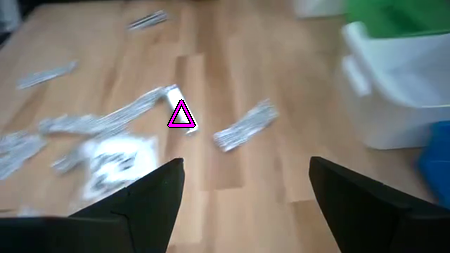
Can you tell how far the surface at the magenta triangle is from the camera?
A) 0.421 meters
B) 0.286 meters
B
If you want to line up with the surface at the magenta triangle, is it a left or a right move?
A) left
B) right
A
